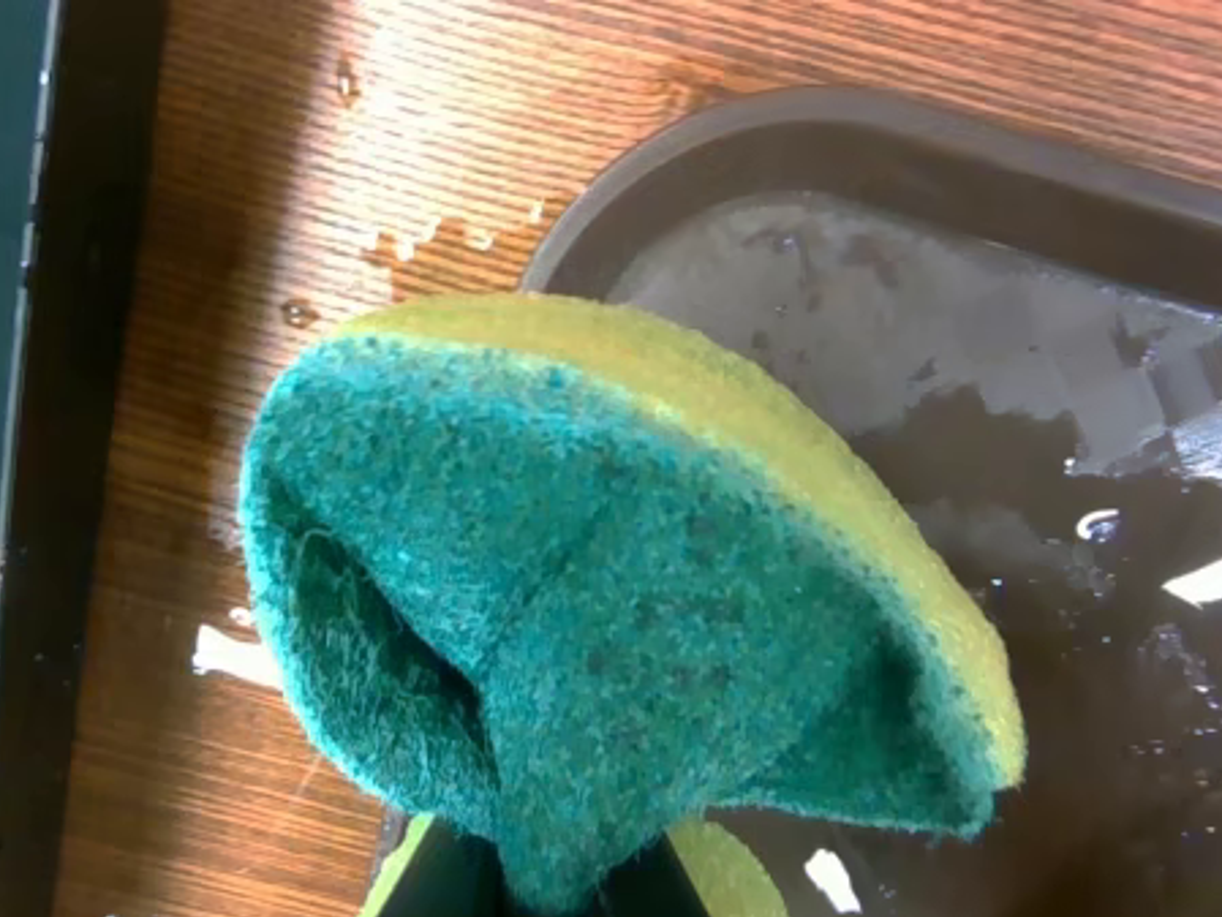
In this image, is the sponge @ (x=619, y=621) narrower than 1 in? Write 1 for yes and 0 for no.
0
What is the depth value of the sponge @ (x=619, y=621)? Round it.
about 3 in
